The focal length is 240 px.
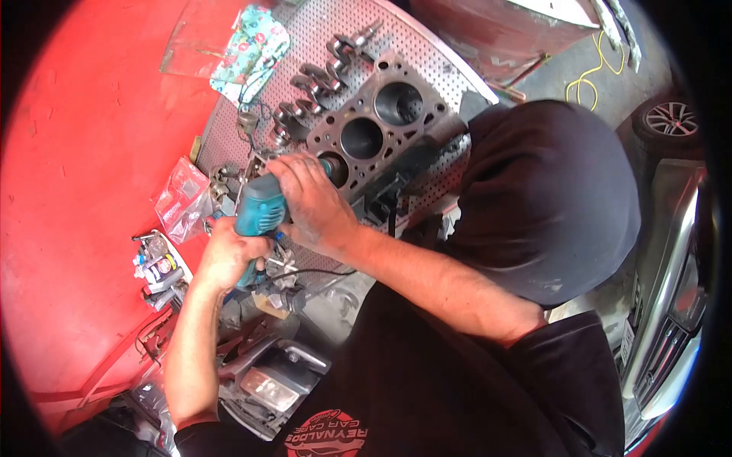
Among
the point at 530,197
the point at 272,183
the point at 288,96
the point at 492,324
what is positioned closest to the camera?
the point at 530,197

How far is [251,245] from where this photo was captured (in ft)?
0.80

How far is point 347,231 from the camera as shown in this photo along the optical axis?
0.28 meters

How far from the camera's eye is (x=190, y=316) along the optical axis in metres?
0.21

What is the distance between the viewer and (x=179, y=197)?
82.0cm

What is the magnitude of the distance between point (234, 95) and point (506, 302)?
0.89m

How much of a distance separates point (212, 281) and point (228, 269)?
26 mm

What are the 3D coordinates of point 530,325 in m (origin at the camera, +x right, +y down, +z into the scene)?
(0.170, 0.088, 0.173)

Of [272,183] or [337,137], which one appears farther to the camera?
[337,137]

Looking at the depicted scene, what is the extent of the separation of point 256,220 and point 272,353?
160.9cm

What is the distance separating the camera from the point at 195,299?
0.703 feet

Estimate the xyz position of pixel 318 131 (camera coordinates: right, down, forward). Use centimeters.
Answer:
(-6.6, -17.7, 36.4)

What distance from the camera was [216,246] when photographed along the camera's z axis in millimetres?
238

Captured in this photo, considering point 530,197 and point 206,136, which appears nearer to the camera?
point 530,197

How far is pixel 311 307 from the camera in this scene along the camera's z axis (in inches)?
93.30

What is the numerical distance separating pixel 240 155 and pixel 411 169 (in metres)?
0.63

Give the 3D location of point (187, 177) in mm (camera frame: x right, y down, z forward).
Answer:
(-725, -252, 783)

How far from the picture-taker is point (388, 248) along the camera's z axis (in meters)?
0.27

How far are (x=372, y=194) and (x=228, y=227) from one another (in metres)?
0.38

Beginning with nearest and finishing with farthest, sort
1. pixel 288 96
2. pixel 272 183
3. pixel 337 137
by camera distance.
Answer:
pixel 272 183 → pixel 337 137 → pixel 288 96

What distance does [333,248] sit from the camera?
0.28 m

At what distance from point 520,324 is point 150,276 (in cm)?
122.0
